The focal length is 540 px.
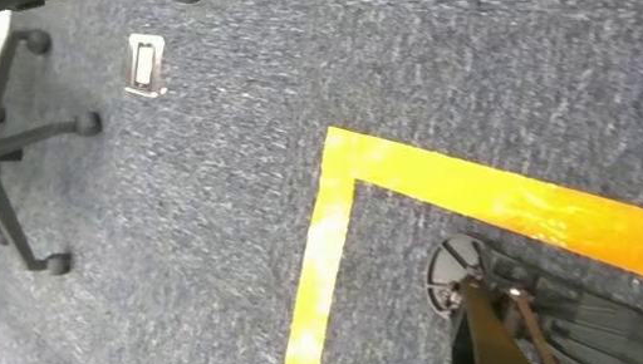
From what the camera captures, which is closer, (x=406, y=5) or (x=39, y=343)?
(x=406, y=5)

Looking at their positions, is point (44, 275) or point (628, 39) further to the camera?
point (44, 275)

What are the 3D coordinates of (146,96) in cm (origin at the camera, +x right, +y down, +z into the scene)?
(-36.9, -18.1, 110.2)

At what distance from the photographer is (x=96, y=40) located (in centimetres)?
122.0

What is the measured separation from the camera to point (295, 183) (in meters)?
0.853

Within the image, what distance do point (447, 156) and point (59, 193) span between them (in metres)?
1.068

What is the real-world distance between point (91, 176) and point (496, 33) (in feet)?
3.223

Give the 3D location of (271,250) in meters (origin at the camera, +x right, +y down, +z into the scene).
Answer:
(-0.083, 0.111, 0.897)

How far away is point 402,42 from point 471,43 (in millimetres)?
96

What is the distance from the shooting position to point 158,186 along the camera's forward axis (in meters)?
1.085

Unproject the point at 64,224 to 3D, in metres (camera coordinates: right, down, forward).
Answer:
(-0.654, 0.107, 1.336)

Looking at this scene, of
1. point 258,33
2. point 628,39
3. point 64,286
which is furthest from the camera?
point 64,286

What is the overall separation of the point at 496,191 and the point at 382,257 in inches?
7.39

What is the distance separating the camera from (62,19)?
51.95 inches

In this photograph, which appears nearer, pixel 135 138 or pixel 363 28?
pixel 363 28

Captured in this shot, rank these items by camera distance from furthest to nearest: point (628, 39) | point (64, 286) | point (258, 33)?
point (64, 286) → point (258, 33) → point (628, 39)

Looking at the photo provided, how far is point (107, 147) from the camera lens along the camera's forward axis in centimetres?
120.2

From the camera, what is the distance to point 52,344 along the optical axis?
1.407 meters

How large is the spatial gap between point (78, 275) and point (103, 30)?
59.7cm

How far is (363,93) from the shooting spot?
29.88 inches

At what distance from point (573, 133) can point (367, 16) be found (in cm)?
31.2

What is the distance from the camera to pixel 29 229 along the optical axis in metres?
1.465

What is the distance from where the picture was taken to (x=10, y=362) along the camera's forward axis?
1571 millimetres
